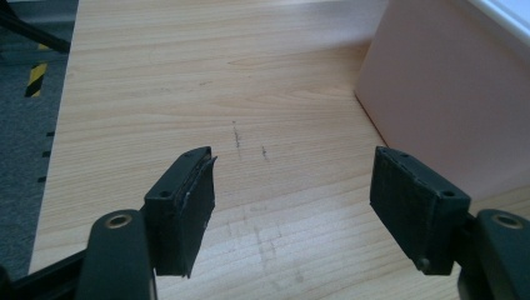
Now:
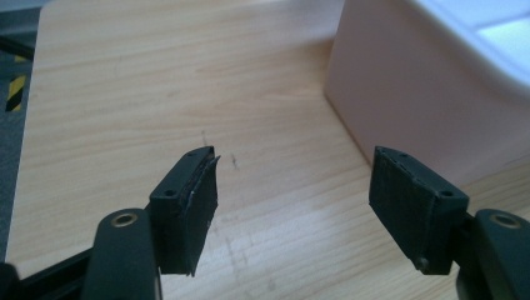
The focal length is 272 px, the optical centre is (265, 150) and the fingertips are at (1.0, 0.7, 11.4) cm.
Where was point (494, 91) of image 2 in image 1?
out of view
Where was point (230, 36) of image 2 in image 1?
[262, 33]
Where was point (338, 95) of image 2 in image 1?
[368, 96]
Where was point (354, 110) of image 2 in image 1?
[386, 111]
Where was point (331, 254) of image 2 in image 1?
[360, 251]
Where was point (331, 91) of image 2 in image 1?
[362, 93]
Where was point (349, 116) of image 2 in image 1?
[380, 117]
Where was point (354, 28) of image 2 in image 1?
[396, 27]
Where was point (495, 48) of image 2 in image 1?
out of view
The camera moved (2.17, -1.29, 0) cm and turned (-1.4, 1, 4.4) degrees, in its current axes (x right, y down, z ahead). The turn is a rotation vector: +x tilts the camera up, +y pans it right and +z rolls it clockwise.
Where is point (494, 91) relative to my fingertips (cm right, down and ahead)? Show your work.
In image 1: out of view, so can't triangulate
Estimated depth ≈ 12.3 cm
Right of the camera = (x − centre x) × depth / focal length = (494 − 265) × 12.3 / 272 = 10.4 cm
Down from the camera = (y − centre y) × depth / focal length = (91 − 150) × 12.3 / 272 = -2.7 cm
From the fingertips = (right, down, depth) − fingertips = (10.4, -2.7, 12.3) − (1.0, 0.7, 11.4) = (9.4, -3.4, 0.9) cm
If I closed now, would that point be between the fingertips? no
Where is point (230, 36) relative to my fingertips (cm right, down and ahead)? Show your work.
In image 1: (262, 33)
Lens distortion: small
Without the rotation = (262, 33) rotated by (1.4, -1, -4.4) degrees = (248, 26)
Disparity in x = 248 − 230 = 18 px
Pixels from centre = 248 − 265 = -17 px
Depth = (focal length × move right − pixels from centre × move ahead) / disparity = (272 × 2.17 − (-17) × 0) / 18 = (590.24 − 0) / 18 = 590.24 / 18 = 32.8 cm
Right of the camera = (x − centre x) × depth / focal length = (230 − 265) × 32.8 / 272 = -4.2 cm
Down from the camera = (y − centre y) × depth / focal length = (36 − 150) × 32.8 / 272 = -13.7 cm
From the fingertips = (right, down, depth) − fingertips = (-4.2, -13.7, 32.8) − (1.0, 0.7, 11.4) = (-5.2, -14.4, 21.4) cm
If I closed now, would that point be between the fingertips? no
